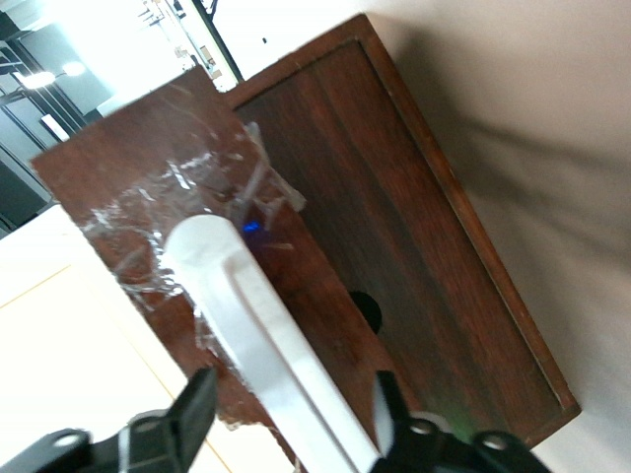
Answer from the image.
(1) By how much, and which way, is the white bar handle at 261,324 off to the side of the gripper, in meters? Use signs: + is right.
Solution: -0.011
